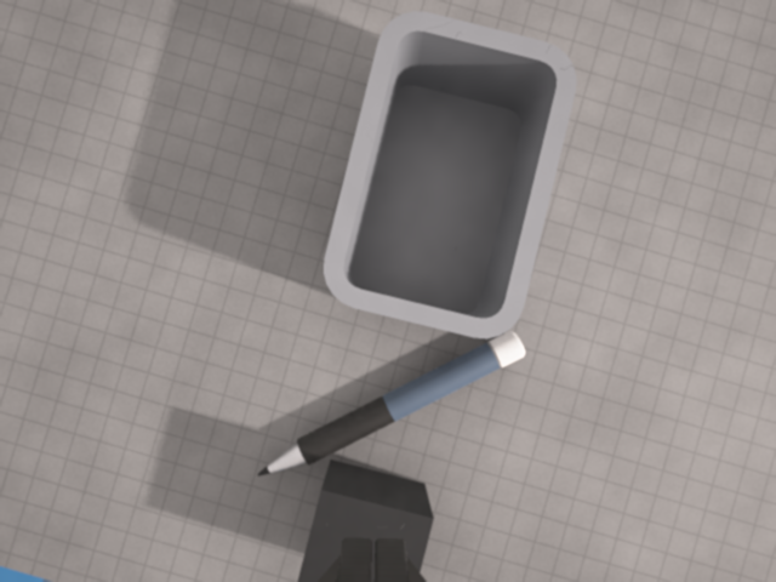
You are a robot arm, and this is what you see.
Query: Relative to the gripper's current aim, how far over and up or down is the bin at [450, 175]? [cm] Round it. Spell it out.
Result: Three centimetres right, eleven centimetres up
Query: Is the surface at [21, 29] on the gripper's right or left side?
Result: Left
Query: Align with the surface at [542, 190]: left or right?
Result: Right
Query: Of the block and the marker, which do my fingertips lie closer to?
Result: The block
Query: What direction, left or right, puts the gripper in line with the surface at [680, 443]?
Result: Right
